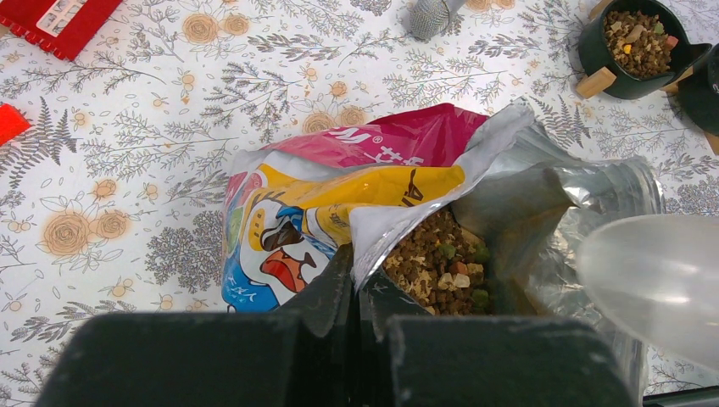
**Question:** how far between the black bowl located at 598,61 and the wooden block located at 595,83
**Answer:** 2.8 centimeters

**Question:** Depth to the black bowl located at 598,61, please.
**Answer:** 45.7 centimeters

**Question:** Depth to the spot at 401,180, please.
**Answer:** 17.3 centimeters

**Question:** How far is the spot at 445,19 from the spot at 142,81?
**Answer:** 35.6 centimeters

